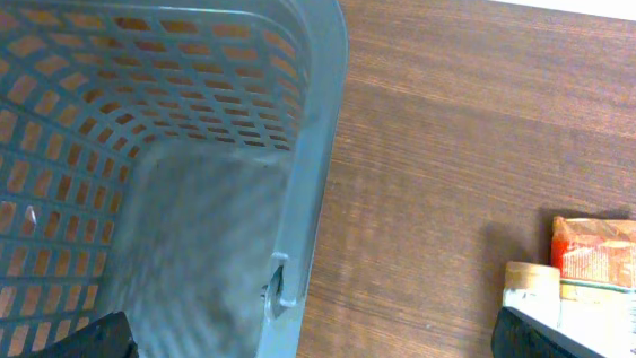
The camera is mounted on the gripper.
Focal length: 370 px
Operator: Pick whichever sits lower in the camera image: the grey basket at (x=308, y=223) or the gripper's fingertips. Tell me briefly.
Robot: The gripper's fingertips are lower in the camera image.
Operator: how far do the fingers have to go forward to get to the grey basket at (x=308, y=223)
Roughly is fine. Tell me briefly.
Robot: Around 2 inches to go.
